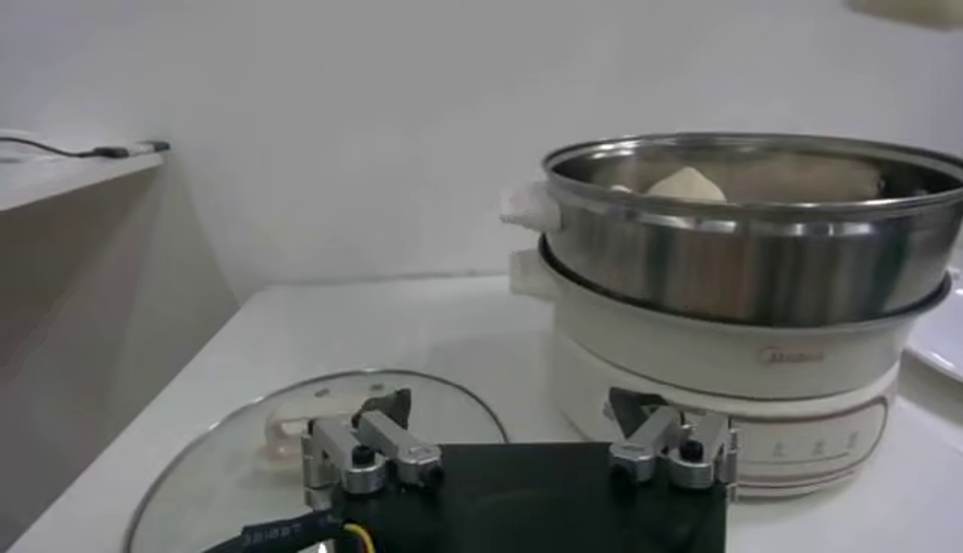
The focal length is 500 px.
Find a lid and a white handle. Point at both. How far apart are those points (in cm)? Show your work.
Lid: pixel (226, 486), depth: about 38.6 cm
White handle: pixel (530, 208), depth: about 37.6 cm
Offset in the image plane: about 32.2 cm
Depth offset = 38.6 - 37.6 = 1.0 cm
Straight-line distance = sqrt(offset in the image plane^2 + depth offset^2) = sqrt(32.2^2 + 1.0^2) = 32.2 cm
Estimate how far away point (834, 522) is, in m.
0.334
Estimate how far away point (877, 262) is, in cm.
27.0
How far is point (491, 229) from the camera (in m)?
0.724
